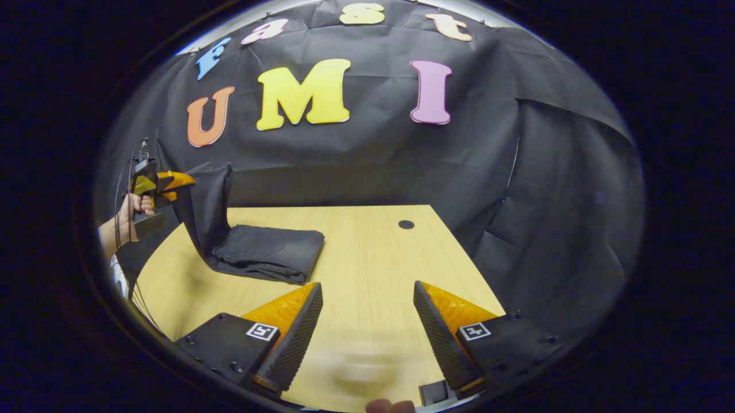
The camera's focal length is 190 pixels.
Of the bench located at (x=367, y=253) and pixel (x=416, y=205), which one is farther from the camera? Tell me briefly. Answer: Of pixel (x=416, y=205) and the bench located at (x=367, y=253), the one sitting further away is pixel (x=416, y=205).
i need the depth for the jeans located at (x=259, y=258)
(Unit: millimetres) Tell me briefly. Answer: The jeans located at (x=259, y=258) lies at roughly 369 mm from the camera.
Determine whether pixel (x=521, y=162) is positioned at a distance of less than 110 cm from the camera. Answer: yes
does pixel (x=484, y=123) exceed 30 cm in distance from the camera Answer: yes
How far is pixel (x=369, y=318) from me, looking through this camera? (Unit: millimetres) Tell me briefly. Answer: Pixel (x=369, y=318) has a depth from the camera of 297 mm.
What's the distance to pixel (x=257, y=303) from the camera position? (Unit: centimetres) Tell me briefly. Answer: The range from the camera to pixel (x=257, y=303) is 30.1 cm.
